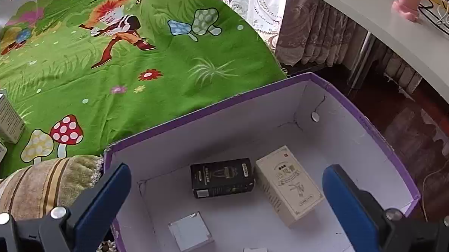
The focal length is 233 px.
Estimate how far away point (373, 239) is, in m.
0.056
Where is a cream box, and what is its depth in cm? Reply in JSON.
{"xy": [288, 186], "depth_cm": 27.0}
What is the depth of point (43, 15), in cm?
46.8
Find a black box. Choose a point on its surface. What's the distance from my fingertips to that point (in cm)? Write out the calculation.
Where the fingertips would meet: pixel (229, 160), depth: about 12.9 cm
Black box: pixel (222, 176), depth: about 29.1 cm
Forward = object depth - fingertip depth = 29.1 - 12.9 = 16.2 cm
Right of the fingertips: about -0.7 cm
Down from the fingertips: about 6.9 cm
Total distance = sqrt(forward^2 + right^2 + down^2) = sqrt(16.2^2 + (-0.7)^2 + 6.9^2) = 17.6 cm
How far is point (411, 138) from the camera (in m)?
1.001
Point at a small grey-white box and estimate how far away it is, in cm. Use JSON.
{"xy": [191, 232], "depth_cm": 24.3}
